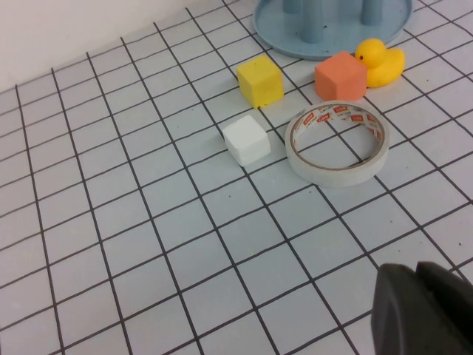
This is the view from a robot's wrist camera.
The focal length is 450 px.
For my lab report, what is the width of the white cube at pixel <247, 140>? 1.5 in
the depth at the white cube at pixel <247, 140>? 16.2 in
